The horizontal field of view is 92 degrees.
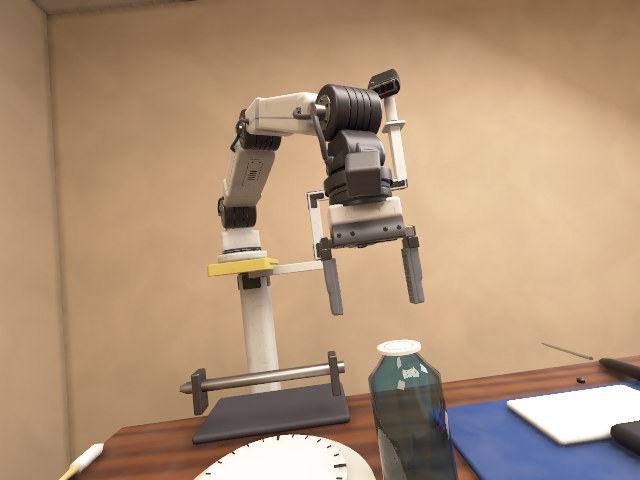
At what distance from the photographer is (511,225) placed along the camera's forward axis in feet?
5.66

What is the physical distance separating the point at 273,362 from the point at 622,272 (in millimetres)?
1997

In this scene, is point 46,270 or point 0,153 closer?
point 0,153

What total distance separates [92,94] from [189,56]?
58.2 centimetres

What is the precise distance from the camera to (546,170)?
1759mm

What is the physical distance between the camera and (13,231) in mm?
1413

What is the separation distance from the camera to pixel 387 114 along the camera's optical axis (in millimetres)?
909

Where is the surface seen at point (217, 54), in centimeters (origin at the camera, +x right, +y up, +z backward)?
(-59.0, 106.7, -177.2)

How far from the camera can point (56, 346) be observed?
5.143ft

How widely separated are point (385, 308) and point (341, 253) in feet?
1.25

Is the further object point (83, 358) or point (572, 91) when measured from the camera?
point (572, 91)

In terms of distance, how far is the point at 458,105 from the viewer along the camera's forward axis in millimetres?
1780

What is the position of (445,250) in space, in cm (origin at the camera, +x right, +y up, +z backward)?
(69.5, -5.8, -170.6)

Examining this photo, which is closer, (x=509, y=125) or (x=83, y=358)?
(x=83, y=358)

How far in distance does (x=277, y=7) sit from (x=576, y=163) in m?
1.95

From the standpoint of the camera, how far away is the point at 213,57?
5.807 feet

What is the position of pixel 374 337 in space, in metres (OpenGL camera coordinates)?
(0.293, -0.524, -1.656)

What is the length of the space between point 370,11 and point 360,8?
0.06 meters

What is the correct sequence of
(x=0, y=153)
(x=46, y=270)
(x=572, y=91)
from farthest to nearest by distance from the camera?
(x=572, y=91), (x=46, y=270), (x=0, y=153)

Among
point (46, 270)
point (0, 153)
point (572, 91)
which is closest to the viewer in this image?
point (0, 153)

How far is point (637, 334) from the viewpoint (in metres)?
1.69

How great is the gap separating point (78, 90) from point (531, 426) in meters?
2.37

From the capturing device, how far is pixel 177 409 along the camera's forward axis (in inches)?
63.03
